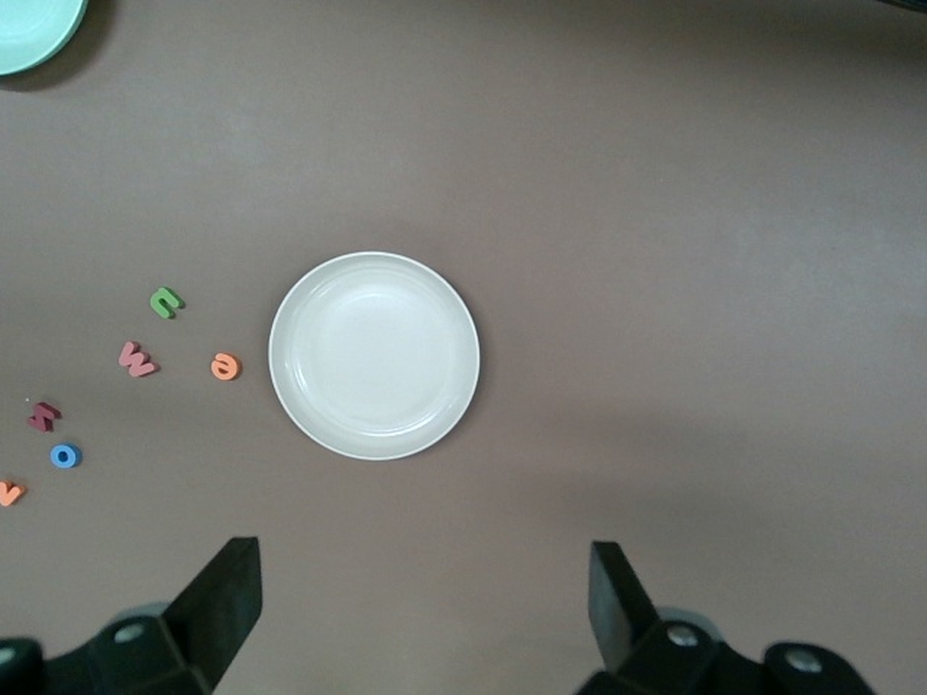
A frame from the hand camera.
am I lined up on the plate near [374, 343] to within 3cm No
I'd like the distance from the camera to the plate near [374, 343]. Measure in centimetres. 54.4cm
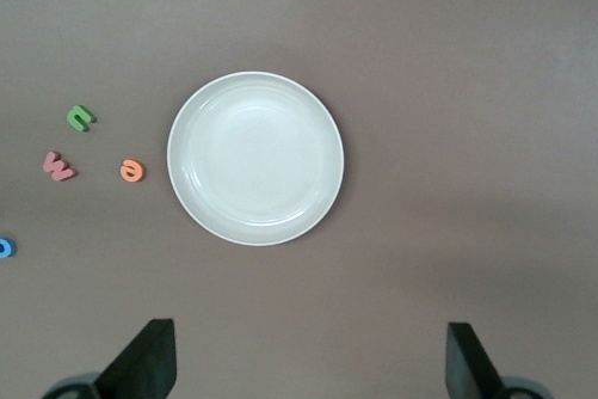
I'd like the distance from the camera to the plate near [256, 161]. Measure in centimetres. 53.8cm
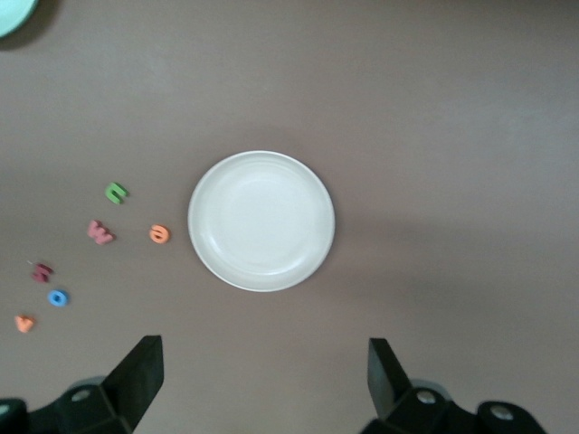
I'd like the distance from the camera to the plate near [262, 221]. Measure in centimetres. 50.0cm
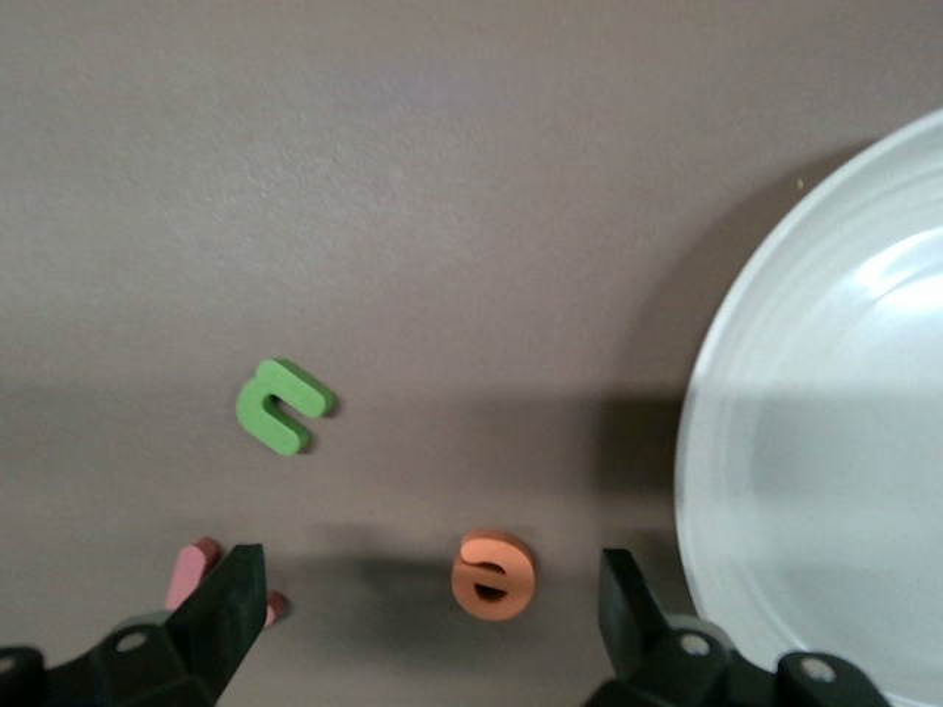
I'd like the distance from the camera to the plate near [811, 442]. Measure in centimetres. 16.5cm
